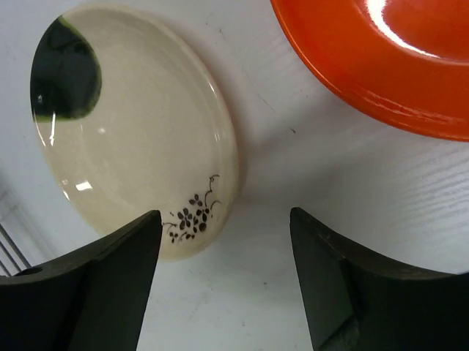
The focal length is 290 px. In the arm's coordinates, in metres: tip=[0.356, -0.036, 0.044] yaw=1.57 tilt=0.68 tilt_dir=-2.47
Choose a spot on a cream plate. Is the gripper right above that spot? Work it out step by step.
Cream plate: pixel (133, 120)
Where the gripper would land: (237, 204)
Error right in the picture ≈ -0.071 m
Error up in the picture ≈ 0.042 m
Picture right, in the arm's axes = (cos(yaw), sin(yaw)) = (cos(1.57), sin(1.57)) = (0.001, 1.000)
Picture up, in the arm's axes = (-sin(yaw), cos(yaw)) = (-1.000, 0.001)
Move = error right · picture right + error up · picture up = -0.071 · (0.001, 1.000) + 0.042 · (-1.000, 0.001) = (-0.042, -0.071) m
Target = tip + move = (0.356, -0.036) + (-0.042, -0.071) = (0.314, -0.107) m
Length of the move = √((-0.042)² + (-0.071)²) = 0.082 m
Lined up (within 0.02 m)? 0.082 ≥ 0.02, so no
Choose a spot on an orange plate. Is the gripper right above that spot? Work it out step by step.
Orange plate: pixel (393, 56)
Where the gripper would land: (237, 204)
Error right in the picture ≈ 0.066 m
Error up in the picture ≈ 0.075 m
Picture right, in the arm's axes = (cos(yaw), sin(yaw)) = (cos(1.57), sin(1.57)) = (0.001, 1.000)
Picture up, in the arm's axes = (-sin(yaw), cos(yaw)) = (-1.000, 0.001)
Move = error right · picture right + error up · picture up = 0.066 · (0.001, 1.000) + 0.075 · (-1.000, 0.001) = (-0.075, 0.066) m
Target = tip + move = (0.356, -0.036) + (-0.075, 0.066) = (0.281, 0.030) m
Length of the move = √((-0.075)² + 0.066²) = 0.100 m
Lined up (within 0.02 m)? 0.100 ≥ 0.02, so no
